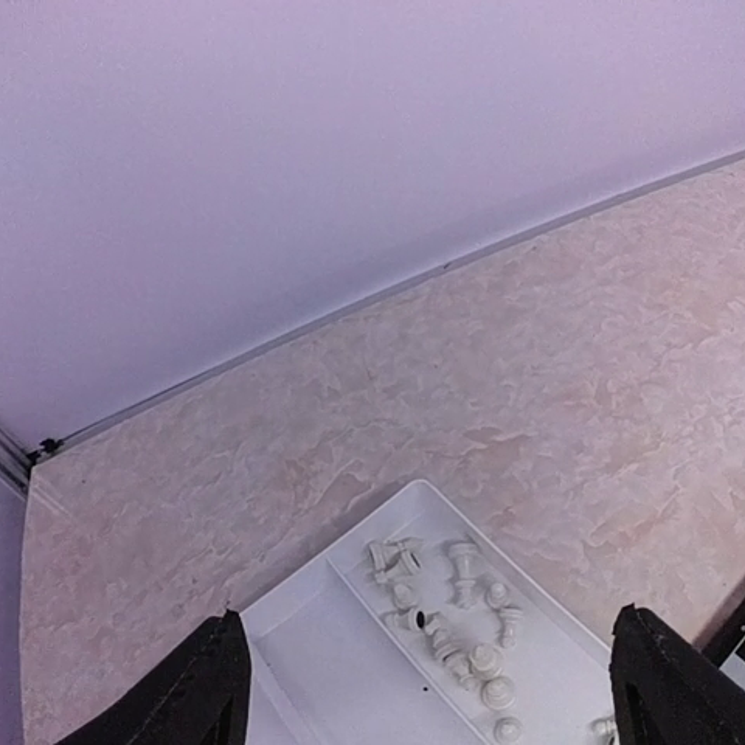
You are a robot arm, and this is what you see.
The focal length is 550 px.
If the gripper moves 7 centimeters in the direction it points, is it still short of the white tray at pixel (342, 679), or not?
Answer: Yes
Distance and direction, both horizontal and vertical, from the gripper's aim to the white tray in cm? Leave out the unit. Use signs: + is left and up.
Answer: [4.9, -21.5]
